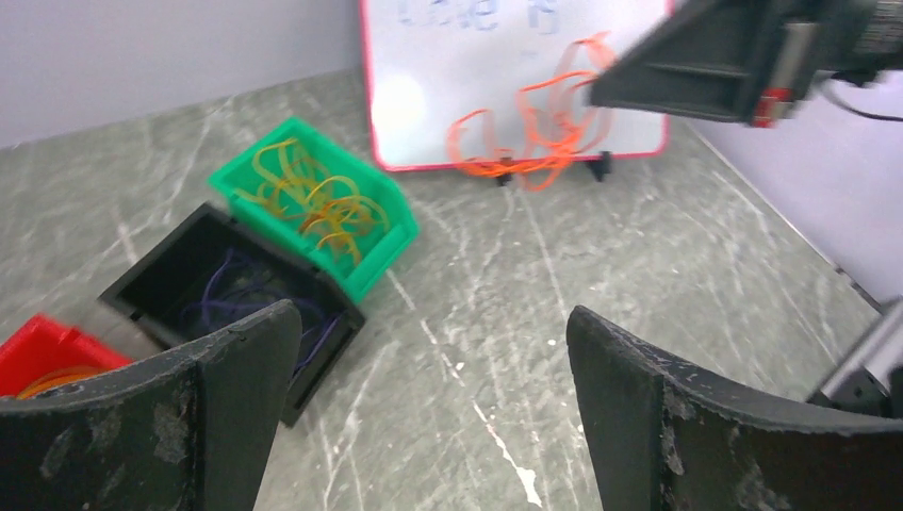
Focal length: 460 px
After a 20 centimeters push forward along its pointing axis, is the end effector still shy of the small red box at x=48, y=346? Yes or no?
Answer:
no
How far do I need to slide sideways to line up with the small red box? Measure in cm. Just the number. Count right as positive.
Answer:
-30.5
